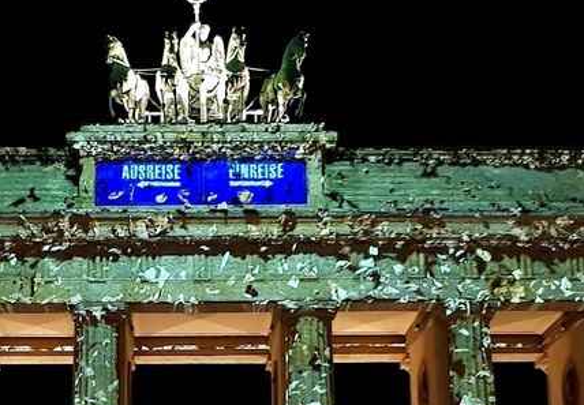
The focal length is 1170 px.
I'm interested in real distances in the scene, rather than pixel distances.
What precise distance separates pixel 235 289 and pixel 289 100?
5.10 meters

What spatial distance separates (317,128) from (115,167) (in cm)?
507

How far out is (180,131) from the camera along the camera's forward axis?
29.0 m

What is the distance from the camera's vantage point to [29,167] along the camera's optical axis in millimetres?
28980

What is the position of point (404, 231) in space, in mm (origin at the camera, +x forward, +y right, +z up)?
(28499, 2689, -695)

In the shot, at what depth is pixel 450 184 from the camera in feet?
97.6

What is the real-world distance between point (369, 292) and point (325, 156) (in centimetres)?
364

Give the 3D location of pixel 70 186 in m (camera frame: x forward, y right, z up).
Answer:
(28.80, -5.48, 0.42)

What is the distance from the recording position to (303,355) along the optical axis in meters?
27.8

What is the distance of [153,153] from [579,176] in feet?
35.2

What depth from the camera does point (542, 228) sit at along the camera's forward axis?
1132 inches

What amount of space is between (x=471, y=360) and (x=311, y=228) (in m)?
4.90

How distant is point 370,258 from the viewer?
28.7m

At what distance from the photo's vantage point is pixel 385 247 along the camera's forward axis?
28.8 metres

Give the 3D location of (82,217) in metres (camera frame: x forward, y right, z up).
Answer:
(27.68, -4.97, -0.35)

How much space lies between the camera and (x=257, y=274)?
92.9ft

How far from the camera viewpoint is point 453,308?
28531 millimetres

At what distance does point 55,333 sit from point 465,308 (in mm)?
10895
